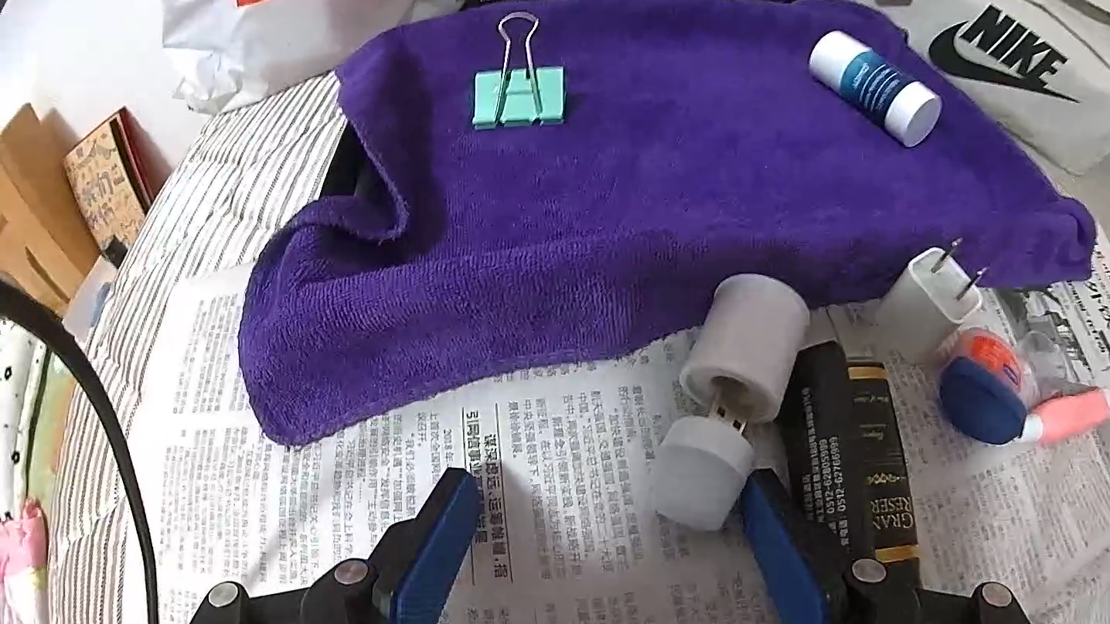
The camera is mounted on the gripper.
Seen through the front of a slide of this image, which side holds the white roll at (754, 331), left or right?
right
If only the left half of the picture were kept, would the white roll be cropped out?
yes
